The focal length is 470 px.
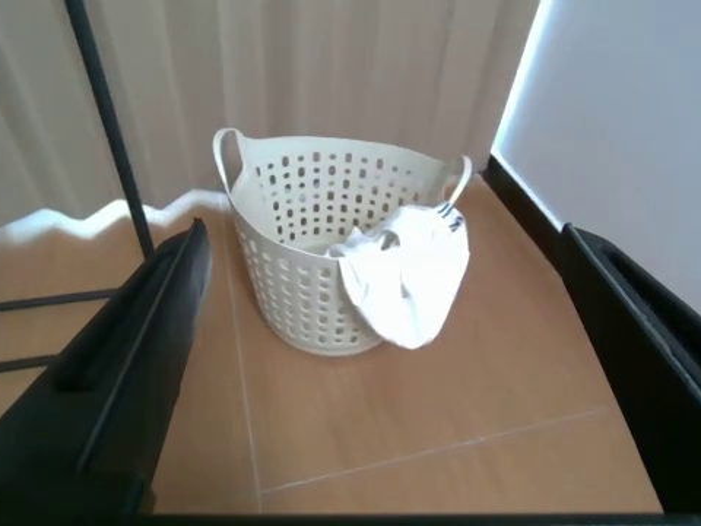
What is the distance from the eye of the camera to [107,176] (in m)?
1.24

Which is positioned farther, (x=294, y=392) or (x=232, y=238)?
(x=232, y=238)

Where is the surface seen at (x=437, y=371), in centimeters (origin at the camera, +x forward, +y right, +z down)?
(100.5, 18.3, 23.3)

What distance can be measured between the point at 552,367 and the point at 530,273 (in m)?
0.30

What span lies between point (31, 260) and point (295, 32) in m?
0.85

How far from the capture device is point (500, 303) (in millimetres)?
1169

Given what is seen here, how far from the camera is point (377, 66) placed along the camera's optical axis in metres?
1.22

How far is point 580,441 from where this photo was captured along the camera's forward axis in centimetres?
91.1

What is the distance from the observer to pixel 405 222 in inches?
30.21

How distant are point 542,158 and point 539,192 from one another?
93 mm

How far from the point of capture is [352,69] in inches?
47.63

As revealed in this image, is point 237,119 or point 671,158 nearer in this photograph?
point 671,158

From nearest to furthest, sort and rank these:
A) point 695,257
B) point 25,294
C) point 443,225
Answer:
point 443,225 < point 695,257 < point 25,294

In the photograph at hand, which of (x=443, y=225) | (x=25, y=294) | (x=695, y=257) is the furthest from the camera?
(x=25, y=294)

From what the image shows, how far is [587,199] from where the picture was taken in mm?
1147

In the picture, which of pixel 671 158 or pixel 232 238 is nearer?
pixel 671 158

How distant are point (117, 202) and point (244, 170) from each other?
1.839 ft

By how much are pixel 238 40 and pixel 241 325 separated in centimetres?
65.7

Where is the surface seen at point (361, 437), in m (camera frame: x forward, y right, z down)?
(0.883, 0.019, 0.330)

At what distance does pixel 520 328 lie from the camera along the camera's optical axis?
111.7 centimetres

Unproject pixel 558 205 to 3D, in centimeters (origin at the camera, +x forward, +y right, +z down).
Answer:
(125.4, 55.2, -15.3)

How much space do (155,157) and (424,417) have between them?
920 mm

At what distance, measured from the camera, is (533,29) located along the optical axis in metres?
1.24
